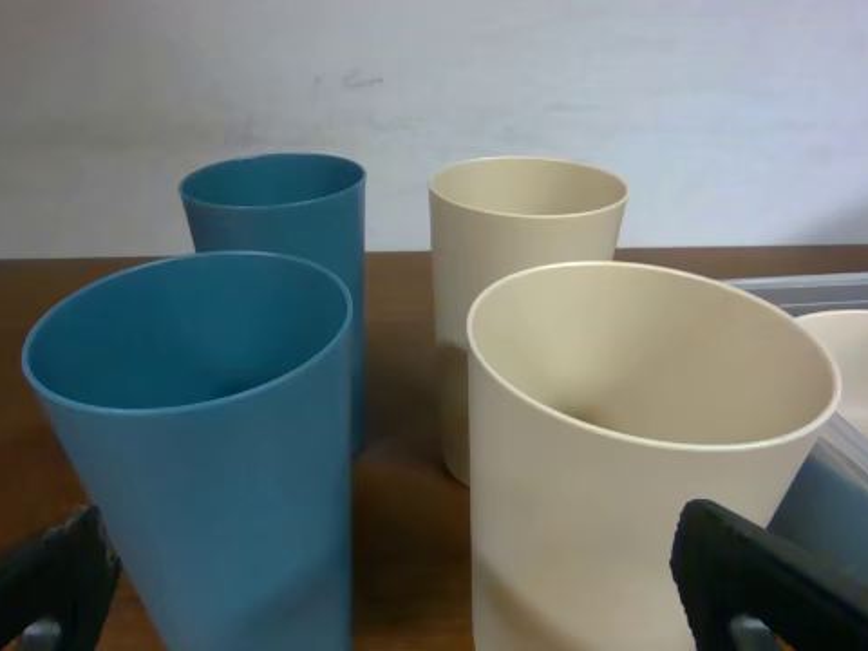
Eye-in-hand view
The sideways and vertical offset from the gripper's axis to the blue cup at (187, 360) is 7.5 centimeters to the left and 3.0 centimeters down.
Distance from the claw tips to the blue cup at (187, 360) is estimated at 13.8 centimeters.
